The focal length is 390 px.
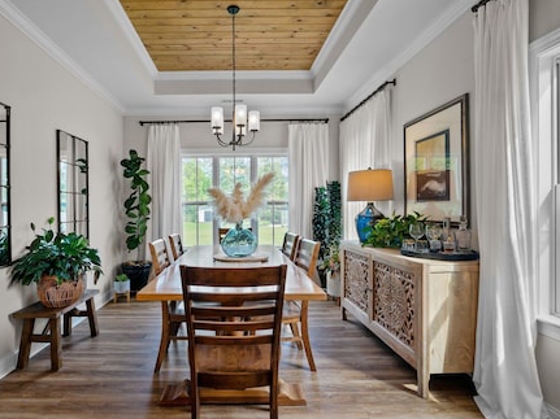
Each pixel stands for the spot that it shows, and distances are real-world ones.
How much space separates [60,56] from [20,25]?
65 cm

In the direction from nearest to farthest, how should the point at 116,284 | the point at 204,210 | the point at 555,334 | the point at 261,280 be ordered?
the point at 261,280 → the point at 555,334 → the point at 116,284 → the point at 204,210

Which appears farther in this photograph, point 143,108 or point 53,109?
point 143,108

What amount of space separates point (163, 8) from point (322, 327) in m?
3.22

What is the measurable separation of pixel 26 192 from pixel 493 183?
10.7ft

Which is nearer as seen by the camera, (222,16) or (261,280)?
(261,280)

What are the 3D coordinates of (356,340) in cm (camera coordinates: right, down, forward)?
(65, 115, 353)

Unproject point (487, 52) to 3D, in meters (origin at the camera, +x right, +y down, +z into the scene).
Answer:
(1.20, -0.92, 2.46)

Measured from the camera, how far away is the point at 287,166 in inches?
227

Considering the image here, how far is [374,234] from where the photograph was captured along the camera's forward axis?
338cm

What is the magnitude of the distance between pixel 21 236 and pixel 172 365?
1.53m

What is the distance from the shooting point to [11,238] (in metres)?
2.68

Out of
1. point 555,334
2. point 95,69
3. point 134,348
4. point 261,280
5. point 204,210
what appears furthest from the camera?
point 204,210

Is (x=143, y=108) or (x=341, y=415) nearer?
(x=341, y=415)

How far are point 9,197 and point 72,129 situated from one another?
1.34 meters

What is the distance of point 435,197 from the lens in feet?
10.7

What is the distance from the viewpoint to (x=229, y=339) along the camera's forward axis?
1664 millimetres

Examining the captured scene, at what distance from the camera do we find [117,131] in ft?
17.0

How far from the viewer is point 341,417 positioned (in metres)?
2.24

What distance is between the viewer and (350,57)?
3878 mm

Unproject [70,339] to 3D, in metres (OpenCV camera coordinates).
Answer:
(-1.89, 1.17, 3.35)

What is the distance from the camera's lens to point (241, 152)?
18.7 feet

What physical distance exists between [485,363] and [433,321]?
1.10 ft
